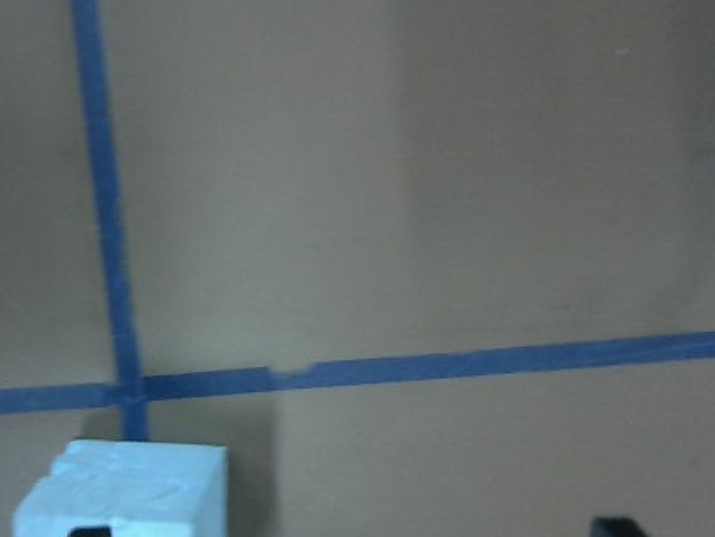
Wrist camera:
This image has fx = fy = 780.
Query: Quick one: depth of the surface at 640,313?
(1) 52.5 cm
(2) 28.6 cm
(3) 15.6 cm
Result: 2
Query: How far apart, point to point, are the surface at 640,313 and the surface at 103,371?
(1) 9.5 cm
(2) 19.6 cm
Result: 2
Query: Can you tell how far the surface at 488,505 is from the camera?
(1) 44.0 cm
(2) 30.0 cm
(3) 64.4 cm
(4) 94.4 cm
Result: 2
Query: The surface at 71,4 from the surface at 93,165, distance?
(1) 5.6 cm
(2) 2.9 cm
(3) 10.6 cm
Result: 1
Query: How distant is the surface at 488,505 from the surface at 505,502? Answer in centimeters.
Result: 0.6 cm
